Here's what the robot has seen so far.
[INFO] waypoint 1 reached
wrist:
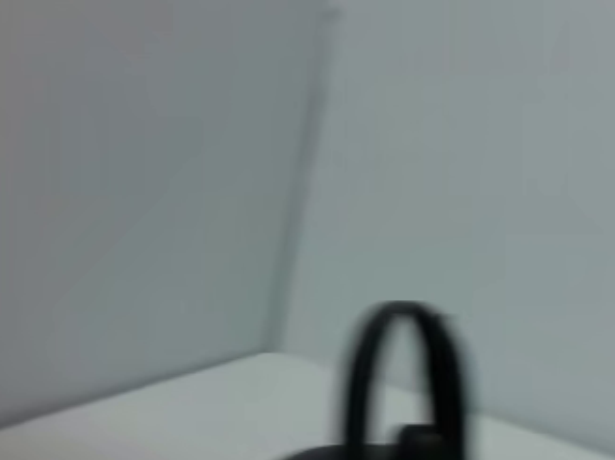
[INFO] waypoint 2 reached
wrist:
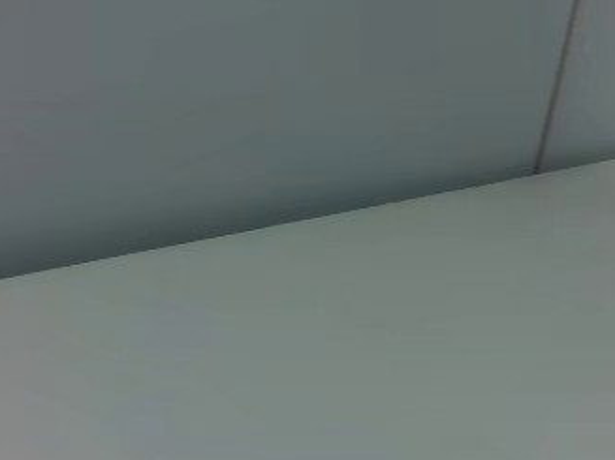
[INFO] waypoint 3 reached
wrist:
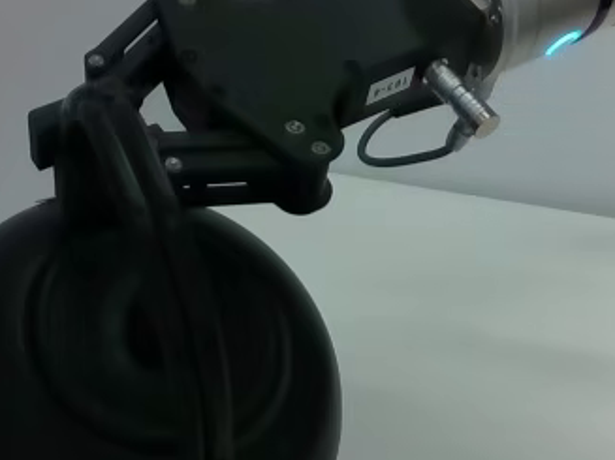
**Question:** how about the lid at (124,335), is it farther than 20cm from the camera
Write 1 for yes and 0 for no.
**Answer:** 1

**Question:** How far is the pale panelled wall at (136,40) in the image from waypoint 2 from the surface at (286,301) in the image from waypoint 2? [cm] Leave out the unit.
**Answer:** 11.5

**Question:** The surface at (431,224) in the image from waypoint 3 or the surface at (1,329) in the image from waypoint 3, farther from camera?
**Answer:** surface at (431,224) in the image from waypoint 3

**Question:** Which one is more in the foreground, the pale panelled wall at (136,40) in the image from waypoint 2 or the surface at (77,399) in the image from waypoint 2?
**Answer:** surface at (77,399) in the image from waypoint 2

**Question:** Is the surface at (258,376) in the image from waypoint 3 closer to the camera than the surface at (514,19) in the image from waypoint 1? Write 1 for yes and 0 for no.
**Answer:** 1

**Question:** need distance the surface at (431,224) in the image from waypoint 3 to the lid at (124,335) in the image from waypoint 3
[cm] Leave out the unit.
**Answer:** 52.2

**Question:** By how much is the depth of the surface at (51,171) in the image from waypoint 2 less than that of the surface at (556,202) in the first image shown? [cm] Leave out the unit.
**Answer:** 40.3

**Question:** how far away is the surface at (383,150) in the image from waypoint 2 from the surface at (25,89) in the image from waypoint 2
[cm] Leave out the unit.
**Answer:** 18.3

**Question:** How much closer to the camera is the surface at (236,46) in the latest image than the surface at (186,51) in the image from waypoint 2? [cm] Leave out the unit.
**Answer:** 12.6

